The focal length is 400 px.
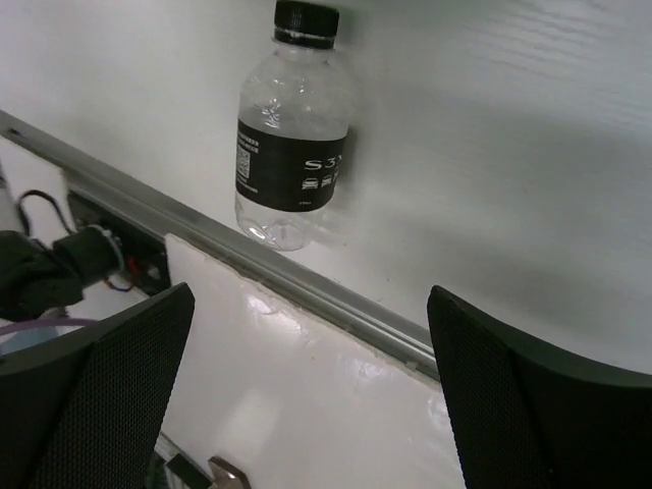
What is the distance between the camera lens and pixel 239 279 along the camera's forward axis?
0.360 meters

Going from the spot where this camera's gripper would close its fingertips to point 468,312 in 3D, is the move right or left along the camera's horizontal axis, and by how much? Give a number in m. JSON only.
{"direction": "right", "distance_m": 0.048}

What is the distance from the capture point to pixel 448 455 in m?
0.298

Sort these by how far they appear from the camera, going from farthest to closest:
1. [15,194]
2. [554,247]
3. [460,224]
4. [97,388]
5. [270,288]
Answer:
[15,194] → [270,288] → [460,224] → [554,247] → [97,388]

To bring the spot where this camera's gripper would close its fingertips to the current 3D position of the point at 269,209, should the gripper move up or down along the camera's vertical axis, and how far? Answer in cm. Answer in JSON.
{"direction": "up", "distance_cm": 3.9}

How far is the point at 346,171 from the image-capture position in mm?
246

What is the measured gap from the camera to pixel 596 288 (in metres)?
0.191

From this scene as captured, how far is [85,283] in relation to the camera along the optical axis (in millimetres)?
437

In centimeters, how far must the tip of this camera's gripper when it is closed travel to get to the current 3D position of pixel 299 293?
17.8

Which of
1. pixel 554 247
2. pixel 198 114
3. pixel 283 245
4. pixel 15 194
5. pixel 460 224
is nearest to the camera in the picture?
pixel 554 247

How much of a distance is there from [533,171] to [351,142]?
0.099 m

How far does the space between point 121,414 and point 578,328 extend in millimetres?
210

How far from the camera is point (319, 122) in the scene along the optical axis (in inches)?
8.05

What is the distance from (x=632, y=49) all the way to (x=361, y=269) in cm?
17.9

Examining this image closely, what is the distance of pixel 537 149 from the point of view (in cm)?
18.1

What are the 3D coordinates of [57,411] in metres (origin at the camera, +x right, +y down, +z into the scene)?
(-0.052, 0.031, 0.076)

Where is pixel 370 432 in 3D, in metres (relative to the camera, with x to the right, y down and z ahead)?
(0.038, 0.156, 0.342)

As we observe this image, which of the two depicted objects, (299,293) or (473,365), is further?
(299,293)

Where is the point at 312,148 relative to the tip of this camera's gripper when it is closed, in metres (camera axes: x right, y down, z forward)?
(-0.001, -0.068, 0.052)

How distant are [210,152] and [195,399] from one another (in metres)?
0.372

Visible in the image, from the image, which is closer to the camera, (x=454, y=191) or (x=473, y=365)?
(x=473, y=365)

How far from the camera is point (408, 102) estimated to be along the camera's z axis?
0.206 meters

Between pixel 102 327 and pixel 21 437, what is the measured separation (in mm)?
38

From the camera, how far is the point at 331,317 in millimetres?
314

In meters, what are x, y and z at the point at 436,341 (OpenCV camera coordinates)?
(0.039, 0.032, 0.141)

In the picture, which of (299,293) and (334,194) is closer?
(334,194)

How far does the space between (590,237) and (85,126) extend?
1.507 feet
